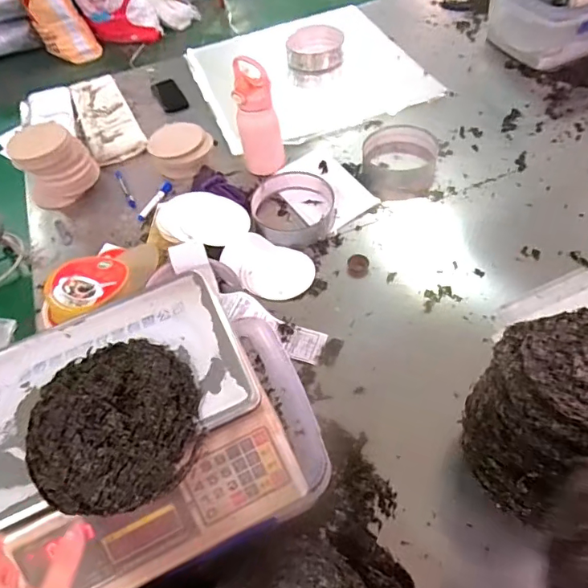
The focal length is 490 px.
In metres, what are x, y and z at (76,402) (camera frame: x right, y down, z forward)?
(-0.234, 0.117, 0.532)

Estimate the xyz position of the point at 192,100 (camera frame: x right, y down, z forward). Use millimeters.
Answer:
(-286, -544, 1403)

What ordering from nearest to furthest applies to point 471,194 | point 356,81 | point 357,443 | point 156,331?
point 156,331, point 357,443, point 471,194, point 356,81

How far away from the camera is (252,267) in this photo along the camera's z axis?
3.304 feet

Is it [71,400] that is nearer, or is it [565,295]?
[71,400]

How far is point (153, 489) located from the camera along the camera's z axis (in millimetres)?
479

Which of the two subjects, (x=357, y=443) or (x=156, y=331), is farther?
(x=357, y=443)

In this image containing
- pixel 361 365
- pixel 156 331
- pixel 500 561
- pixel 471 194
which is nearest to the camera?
pixel 156 331

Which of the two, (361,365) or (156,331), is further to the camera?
(361,365)

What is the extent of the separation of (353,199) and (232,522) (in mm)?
757

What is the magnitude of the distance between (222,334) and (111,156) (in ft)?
2.786

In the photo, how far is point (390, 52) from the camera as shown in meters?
1.465

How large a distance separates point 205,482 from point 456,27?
5.113 feet

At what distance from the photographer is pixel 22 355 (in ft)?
1.931

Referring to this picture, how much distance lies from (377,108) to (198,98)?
50.3 centimetres

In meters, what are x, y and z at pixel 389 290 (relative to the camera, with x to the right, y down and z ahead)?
(0.184, -0.007, 0.954)

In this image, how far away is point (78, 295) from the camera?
0.824m

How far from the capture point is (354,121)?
4.238 ft

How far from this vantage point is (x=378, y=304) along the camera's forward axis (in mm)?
938

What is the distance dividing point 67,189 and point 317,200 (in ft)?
1.864

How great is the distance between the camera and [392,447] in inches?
30.62

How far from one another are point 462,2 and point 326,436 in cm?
155.4

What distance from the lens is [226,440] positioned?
549 millimetres
